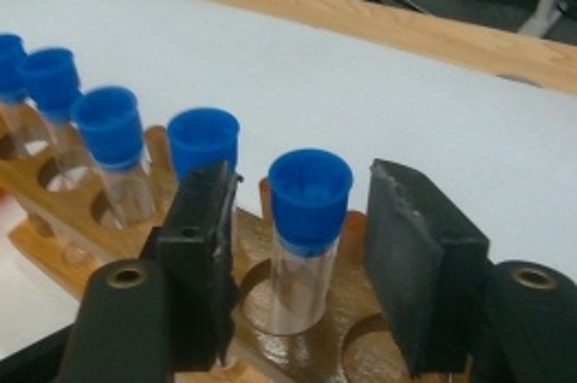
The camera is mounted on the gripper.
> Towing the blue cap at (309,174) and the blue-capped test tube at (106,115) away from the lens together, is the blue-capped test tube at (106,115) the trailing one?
no
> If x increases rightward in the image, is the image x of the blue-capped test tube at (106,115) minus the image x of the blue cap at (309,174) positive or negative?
negative
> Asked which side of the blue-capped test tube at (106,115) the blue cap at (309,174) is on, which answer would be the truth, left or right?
right
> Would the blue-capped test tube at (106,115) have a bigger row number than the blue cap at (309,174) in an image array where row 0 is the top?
no
